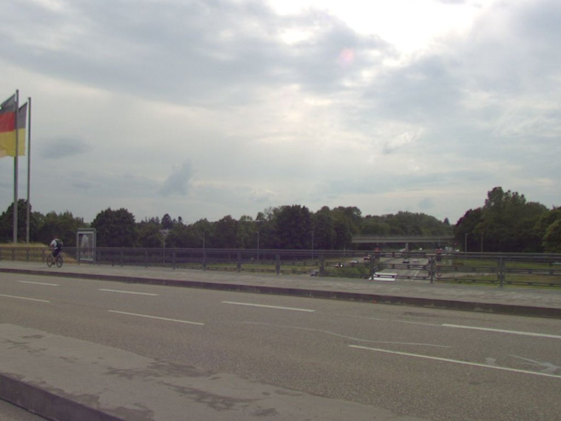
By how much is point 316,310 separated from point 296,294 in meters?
3.81

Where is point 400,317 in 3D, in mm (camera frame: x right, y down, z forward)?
(2606, 2321, 12527)

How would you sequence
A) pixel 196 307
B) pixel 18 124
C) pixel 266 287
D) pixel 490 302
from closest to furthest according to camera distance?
pixel 196 307
pixel 490 302
pixel 266 287
pixel 18 124

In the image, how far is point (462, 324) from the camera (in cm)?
1156

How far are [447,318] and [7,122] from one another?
63354 millimetres

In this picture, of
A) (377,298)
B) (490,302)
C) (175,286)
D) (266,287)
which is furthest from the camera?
(175,286)

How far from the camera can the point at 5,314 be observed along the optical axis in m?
10.8

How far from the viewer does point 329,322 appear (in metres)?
11.1

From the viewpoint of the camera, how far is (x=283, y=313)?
12.6 metres

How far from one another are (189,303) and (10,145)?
58.1m

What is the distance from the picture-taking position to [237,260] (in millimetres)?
24759

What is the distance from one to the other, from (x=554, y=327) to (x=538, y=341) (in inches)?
93.3

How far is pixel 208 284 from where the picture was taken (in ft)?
64.6

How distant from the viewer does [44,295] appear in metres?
16.1

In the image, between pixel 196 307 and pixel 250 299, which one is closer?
pixel 196 307

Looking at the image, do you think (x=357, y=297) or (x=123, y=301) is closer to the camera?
(x=123, y=301)

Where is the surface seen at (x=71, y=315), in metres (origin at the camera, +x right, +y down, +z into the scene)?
(-4.37, 2.13, 10.92)

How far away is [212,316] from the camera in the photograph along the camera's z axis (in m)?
11.5

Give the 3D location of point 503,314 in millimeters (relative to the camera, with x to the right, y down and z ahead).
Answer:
(5164, 2402, 13676)

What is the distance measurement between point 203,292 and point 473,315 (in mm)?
9130

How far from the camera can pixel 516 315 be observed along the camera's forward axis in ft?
44.5

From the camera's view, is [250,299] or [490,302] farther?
[250,299]

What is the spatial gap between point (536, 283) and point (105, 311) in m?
13.0
